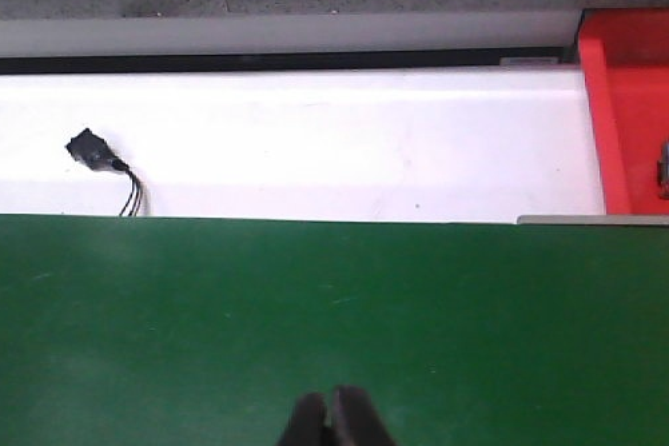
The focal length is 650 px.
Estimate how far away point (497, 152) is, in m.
0.408
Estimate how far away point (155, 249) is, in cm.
31.5
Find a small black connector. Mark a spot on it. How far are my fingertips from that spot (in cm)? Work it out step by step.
Where the fingertips would meet: at (336, 441), depth: about 11.7 cm
Small black connector: at (90, 150), depth: about 42.7 cm
Ahead = object depth - fingertip depth = 42.7 - 11.7 = 31.0 cm
Right of the fingertips: about -15.8 cm
Down from the fingertips: about -10.5 cm
Straight-line distance = sqrt(ahead^2 + right^2 + down^2) = sqrt(31.0^2 + (-15.8)^2 + (-10.5)^2) = 36.3 cm
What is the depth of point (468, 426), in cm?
25.7
